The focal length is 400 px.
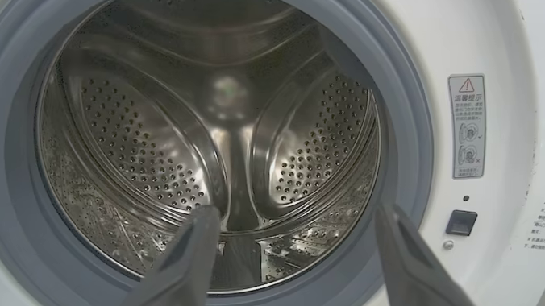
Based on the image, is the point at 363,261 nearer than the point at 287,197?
Yes

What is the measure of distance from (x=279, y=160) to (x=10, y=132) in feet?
1.406

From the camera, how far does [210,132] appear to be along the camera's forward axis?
2.103 ft

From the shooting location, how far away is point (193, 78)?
598 mm

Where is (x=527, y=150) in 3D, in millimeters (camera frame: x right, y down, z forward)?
(186, -1, 274)

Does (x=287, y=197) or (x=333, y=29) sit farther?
(x=287, y=197)

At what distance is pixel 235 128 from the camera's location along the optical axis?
0.641m

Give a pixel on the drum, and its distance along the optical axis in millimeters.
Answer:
(215, 135), 644 millimeters

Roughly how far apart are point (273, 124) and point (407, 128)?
0.375 m

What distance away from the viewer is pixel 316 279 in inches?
14.25

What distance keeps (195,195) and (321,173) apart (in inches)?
8.35

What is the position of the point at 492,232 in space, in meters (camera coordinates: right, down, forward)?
(0.178, 0.065, 0.308)

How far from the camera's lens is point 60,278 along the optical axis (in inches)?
12.07

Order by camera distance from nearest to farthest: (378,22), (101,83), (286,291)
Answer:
(378,22), (286,291), (101,83)

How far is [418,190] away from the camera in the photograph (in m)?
0.292

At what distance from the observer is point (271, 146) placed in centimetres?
64.6

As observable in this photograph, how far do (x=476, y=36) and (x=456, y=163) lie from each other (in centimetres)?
9.3

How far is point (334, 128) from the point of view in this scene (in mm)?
618
